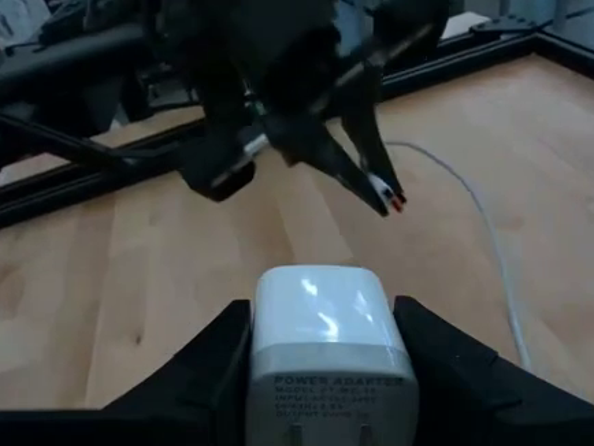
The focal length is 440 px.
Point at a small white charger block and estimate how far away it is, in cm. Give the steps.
Location: (333, 382)
Opposite edges: (251, 374), (415, 378)
Apparent size = √((415 - 251)² + (378 - 374)²) = 164 px
Physical size ≈ 2.8 cm
Distance = focal length × physical size / apparent size = 440 × 2.8 / 164 = 7.5 cm
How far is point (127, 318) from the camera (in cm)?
35.9
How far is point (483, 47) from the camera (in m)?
0.514
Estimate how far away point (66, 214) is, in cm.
50.9
